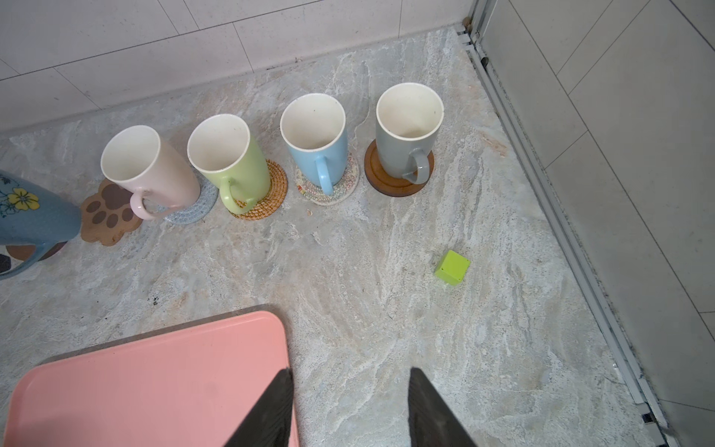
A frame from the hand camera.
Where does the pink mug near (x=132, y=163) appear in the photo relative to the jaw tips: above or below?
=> above
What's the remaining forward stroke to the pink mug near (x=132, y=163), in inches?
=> about 11.9 in
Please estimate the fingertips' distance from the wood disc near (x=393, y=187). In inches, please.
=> about 12.8 in
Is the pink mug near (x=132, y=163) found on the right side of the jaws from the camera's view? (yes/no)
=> no
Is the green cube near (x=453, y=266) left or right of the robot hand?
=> right
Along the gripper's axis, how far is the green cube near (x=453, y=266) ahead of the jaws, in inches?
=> about 8.4 in
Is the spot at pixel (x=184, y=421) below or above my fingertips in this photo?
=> below
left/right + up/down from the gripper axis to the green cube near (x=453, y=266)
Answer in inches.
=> 5.3 in to the right / 3.5 in down
